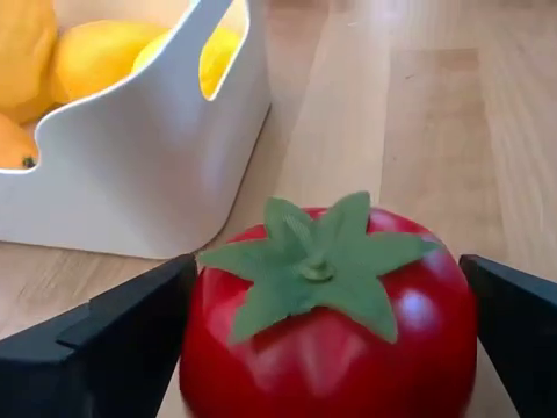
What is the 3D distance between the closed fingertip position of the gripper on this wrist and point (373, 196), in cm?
6.2

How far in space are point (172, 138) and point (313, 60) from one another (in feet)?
0.472

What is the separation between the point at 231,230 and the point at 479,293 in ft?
0.325

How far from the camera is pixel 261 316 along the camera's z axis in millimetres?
67

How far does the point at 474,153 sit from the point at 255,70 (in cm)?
10.7

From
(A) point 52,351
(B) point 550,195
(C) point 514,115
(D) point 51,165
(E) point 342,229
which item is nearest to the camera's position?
(A) point 52,351

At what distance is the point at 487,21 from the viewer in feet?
0.748

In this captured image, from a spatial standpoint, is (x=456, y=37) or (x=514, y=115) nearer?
(x=514, y=115)

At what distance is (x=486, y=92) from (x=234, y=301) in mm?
180

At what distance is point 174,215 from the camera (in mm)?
137

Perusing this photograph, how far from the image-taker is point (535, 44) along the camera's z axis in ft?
0.673

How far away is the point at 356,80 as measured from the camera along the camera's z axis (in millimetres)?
211

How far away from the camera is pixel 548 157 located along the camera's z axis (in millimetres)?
156

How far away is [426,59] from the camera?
8.38 inches

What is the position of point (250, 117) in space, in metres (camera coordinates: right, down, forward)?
(-0.013, -0.043, 0.178)

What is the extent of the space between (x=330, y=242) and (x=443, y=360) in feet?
0.102

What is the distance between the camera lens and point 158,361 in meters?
0.085

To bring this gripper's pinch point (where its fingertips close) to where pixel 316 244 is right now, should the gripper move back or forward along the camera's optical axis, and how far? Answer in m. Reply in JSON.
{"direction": "back", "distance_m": 0.030}

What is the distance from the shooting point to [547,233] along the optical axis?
135 mm

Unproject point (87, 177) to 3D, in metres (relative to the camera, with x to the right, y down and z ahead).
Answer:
(-0.057, -0.009, 0.114)

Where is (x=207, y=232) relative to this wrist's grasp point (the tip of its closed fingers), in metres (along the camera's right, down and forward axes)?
(-0.043, -0.011, 0.044)

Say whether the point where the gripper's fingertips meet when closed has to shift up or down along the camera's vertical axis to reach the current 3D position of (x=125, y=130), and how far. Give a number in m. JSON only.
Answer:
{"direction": "up", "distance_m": 0.041}

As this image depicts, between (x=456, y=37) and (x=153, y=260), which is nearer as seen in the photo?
(x=153, y=260)

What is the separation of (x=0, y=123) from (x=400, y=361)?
0.603 feet

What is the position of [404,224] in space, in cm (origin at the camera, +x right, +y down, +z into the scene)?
(2.9, 0.4, 8.6)

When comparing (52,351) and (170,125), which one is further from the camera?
(170,125)

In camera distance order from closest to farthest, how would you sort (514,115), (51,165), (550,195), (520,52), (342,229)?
1. (342,229)
2. (51,165)
3. (550,195)
4. (514,115)
5. (520,52)
